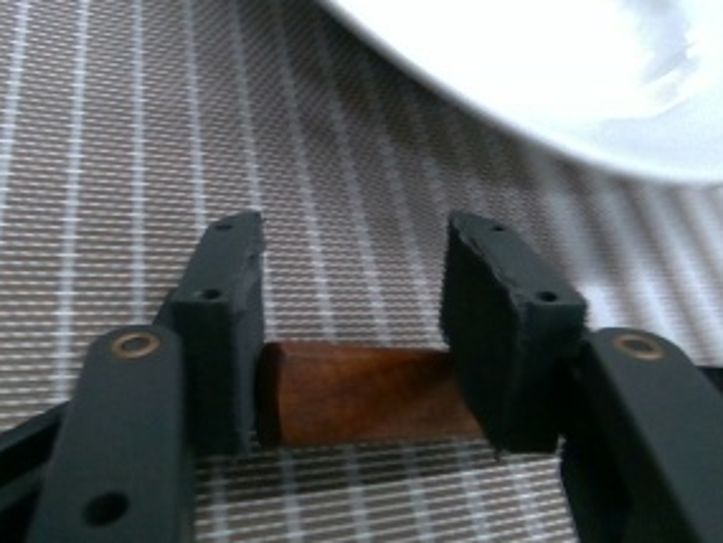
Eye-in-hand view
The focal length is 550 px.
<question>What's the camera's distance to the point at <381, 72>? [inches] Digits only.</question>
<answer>6.4</answer>
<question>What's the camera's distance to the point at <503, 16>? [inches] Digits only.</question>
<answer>7.7</answer>
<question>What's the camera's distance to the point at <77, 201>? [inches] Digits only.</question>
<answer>4.1</answer>
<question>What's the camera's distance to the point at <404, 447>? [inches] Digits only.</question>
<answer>4.4</answer>
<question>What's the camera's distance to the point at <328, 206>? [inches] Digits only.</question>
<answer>5.2</answer>
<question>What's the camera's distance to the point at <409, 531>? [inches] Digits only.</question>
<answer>4.1</answer>
